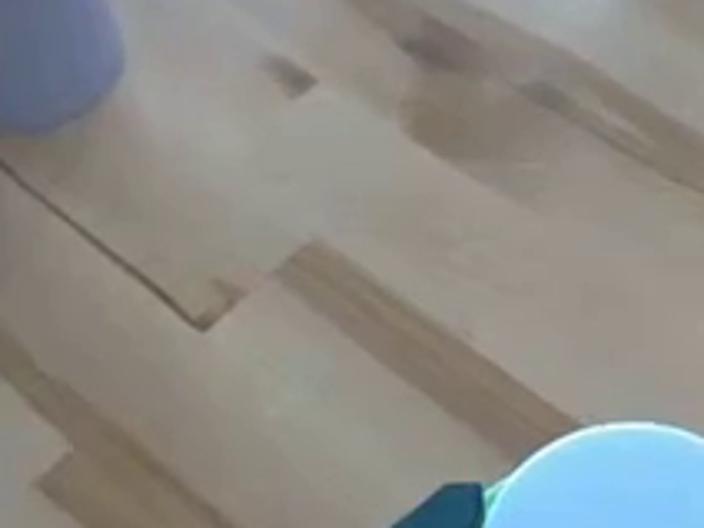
Input: How far is the point at (214, 523) away from the point at (486, 386)?
Options: 0.076 metres | 0.113 metres | 0.035 metres | 0.052 metres
Output: 0.076 metres
Input: What is the direct line distance between the point at (330, 410) and the point at (596, 300)?
Options: 0.118 metres | 0.077 metres
Output: 0.077 metres
Input: what is distance between the point at (430, 194) and the point at (413, 343)
Options: 0.026 metres | 0.013 metres | 0.051 metres | 0.007 metres
Output: 0.051 metres
Input: Could you estimate how far the point at (413, 343) is from the camera?
Options: 0.164 metres | 0.092 metres | 0.292 metres
Output: 0.292 metres
